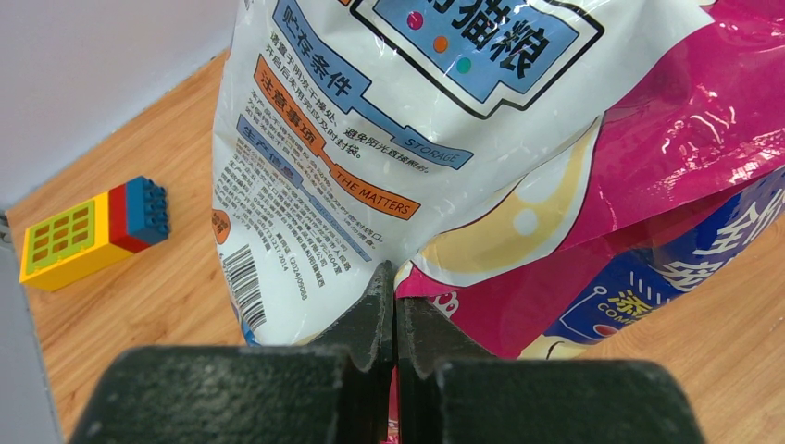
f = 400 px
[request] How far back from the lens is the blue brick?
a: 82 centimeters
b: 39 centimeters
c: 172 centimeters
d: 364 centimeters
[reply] b
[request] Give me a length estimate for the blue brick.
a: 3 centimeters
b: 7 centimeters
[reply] b
